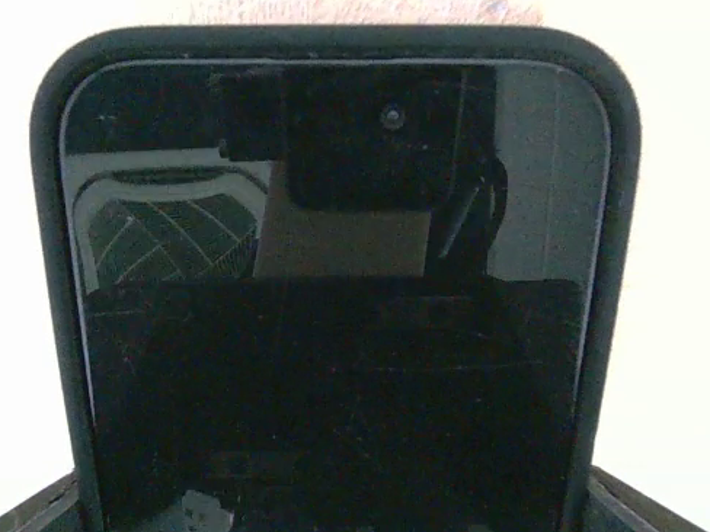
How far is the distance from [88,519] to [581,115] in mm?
90

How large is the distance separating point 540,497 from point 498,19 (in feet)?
0.224

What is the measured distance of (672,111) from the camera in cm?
8.2

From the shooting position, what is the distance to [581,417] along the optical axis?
80mm

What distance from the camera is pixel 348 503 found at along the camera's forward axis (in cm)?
8.5

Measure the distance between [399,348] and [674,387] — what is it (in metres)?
0.044

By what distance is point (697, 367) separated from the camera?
0.296ft

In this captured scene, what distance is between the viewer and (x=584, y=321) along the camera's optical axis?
0.081 m

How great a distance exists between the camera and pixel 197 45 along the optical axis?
72mm

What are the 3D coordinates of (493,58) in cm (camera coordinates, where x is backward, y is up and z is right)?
(-7.2, 2.5, 1.7)

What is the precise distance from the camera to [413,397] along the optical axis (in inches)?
3.22

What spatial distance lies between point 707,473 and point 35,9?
126mm

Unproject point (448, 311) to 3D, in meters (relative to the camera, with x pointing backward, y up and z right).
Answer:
(-0.079, -0.006, 0.013)

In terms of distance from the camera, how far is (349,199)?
0.076 m

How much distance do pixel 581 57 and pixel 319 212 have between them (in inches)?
1.49

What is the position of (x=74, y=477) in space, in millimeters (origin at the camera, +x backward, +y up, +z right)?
(-82, -32, -43)

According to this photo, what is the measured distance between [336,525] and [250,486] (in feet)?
0.048

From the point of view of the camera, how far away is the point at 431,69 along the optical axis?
0.237 feet
